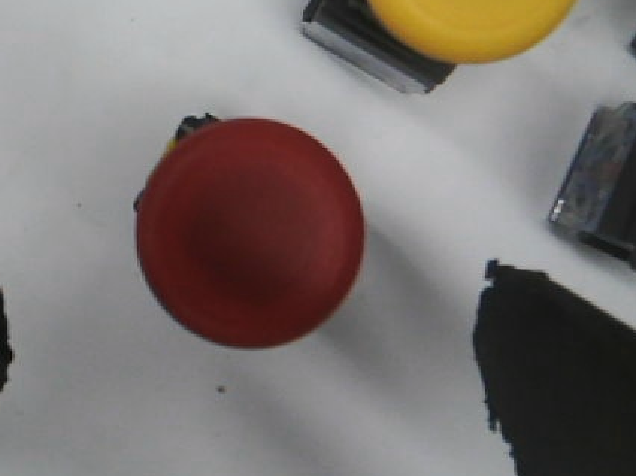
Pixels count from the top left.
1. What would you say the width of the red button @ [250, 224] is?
0.037 m.
